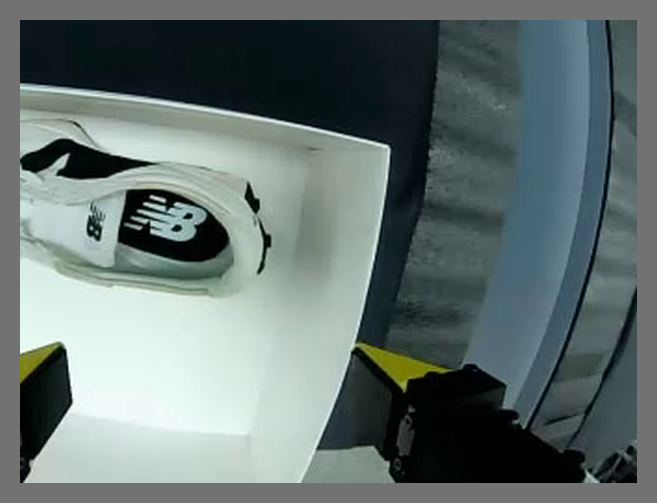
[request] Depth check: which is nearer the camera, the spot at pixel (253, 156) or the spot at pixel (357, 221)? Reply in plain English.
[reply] The closer one is the spot at pixel (357, 221).
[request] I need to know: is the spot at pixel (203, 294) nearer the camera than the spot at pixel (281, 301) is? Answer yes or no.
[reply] yes
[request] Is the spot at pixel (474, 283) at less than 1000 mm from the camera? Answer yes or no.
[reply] yes
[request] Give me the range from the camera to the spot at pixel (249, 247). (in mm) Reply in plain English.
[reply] About 245 mm.
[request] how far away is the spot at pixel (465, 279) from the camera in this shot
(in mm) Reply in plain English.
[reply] Close to 424 mm.
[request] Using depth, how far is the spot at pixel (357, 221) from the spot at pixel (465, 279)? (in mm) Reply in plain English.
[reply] Roughly 242 mm in a straight line.
